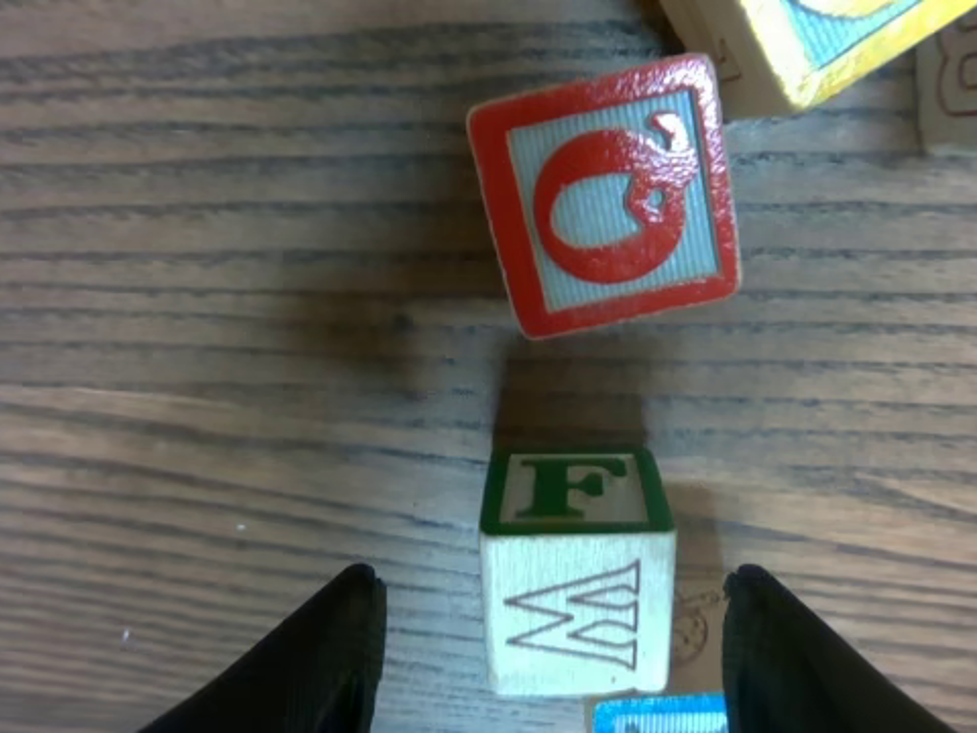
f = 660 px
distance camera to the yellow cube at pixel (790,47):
0.075 meters
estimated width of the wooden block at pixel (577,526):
0.028 meters
